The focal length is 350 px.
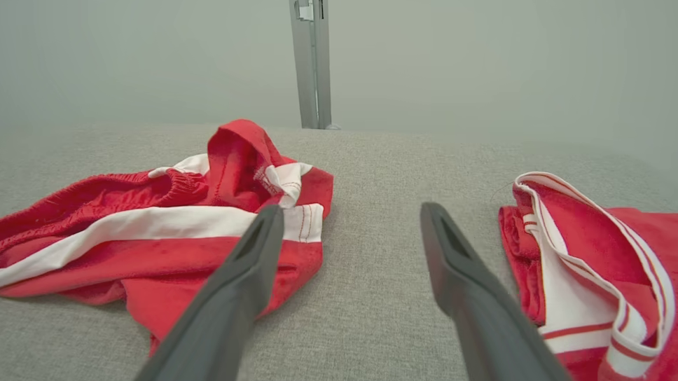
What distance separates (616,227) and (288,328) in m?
0.234

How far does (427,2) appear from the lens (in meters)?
0.632

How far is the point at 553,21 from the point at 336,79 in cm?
41.6

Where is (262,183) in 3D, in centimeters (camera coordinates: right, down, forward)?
(-4.8, -0.5, 22.0)

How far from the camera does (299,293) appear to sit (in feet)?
0.771

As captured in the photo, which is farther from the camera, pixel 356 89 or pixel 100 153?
pixel 356 89

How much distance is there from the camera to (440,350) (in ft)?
0.662

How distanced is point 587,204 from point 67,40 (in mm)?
1048

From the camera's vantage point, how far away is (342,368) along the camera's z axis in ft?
0.641

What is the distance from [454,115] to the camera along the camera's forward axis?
2.402 ft

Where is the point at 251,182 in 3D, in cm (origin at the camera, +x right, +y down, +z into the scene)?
(-5.5, -0.5, 22.3)

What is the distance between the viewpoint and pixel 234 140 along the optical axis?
0.719 ft

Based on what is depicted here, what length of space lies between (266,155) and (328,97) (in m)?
0.589

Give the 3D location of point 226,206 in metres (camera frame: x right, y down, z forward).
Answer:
(-0.072, 0.010, 0.223)

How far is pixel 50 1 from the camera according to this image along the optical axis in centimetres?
75.0

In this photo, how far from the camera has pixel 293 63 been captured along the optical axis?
28.79 inches

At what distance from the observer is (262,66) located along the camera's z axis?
0.746 m

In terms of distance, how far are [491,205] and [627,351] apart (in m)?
0.169

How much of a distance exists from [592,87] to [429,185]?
0.537 meters

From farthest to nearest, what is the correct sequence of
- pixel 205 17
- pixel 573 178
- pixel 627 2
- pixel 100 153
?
1. pixel 205 17
2. pixel 627 2
3. pixel 100 153
4. pixel 573 178

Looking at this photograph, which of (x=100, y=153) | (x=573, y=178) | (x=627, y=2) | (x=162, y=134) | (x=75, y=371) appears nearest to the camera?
(x=75, y=371)

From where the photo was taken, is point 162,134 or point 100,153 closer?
point 100,153

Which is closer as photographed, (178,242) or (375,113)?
(178,242)
